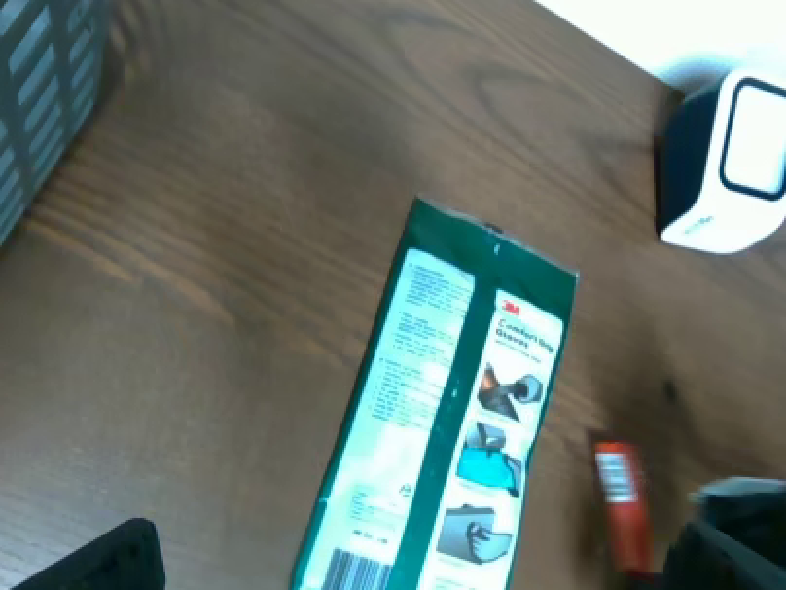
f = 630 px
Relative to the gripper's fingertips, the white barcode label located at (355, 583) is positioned 3.2 centimetres to the left, 22.0 centimetres down and 19.4 centimetres forward.
